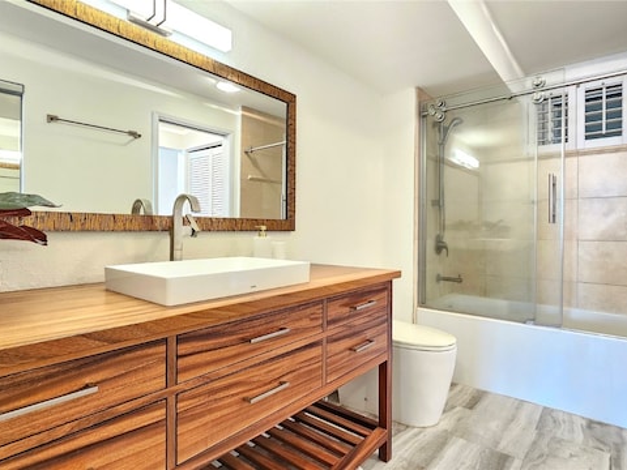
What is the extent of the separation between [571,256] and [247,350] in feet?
9.46

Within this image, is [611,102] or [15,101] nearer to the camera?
[15,101]

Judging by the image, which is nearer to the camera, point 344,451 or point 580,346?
point 344,451

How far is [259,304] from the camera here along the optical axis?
923 mm

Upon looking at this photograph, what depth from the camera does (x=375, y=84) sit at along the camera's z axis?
99.1 inches

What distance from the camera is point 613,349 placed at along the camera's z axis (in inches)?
75.1

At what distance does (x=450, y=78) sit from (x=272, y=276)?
6.88 feet

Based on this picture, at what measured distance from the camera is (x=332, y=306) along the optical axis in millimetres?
1231

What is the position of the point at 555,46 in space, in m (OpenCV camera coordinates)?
(1.64, -1.28, 2.42)

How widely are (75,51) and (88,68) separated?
0.19ft

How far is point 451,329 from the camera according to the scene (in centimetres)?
243

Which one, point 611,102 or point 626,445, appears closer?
point 626,445

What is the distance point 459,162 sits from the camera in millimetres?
2713

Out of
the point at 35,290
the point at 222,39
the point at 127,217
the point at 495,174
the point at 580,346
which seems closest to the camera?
the point at 35,290

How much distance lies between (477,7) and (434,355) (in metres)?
1.87

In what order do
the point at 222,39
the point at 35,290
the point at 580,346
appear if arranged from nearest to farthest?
the point at 35,290, the point at 222,39, the point at 580,346

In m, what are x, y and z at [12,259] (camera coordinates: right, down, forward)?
(-0.89, 0.07, 1.05)

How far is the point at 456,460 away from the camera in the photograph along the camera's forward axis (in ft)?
5.08

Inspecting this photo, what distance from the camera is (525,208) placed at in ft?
8.09

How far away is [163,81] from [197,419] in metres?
1.23

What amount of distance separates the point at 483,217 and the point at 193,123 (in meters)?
2.13

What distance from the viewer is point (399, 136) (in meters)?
2.65

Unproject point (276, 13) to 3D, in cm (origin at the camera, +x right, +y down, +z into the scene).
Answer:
(-18, -106, 171)
